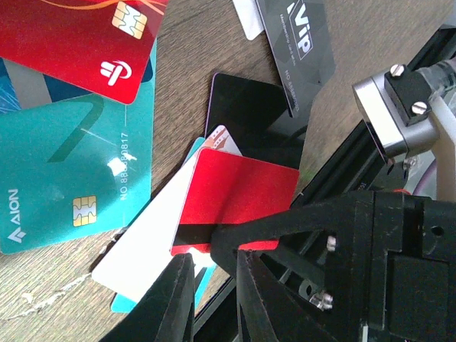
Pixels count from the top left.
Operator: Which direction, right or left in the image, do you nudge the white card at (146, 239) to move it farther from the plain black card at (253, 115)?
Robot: Left
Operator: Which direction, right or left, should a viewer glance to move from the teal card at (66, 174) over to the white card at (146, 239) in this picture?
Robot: Right
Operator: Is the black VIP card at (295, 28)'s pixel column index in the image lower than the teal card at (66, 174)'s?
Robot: No
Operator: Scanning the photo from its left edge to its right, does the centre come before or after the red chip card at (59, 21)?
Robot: After
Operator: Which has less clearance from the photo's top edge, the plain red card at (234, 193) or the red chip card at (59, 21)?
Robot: The red chip card
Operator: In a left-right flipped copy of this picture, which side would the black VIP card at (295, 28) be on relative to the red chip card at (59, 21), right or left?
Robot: Left
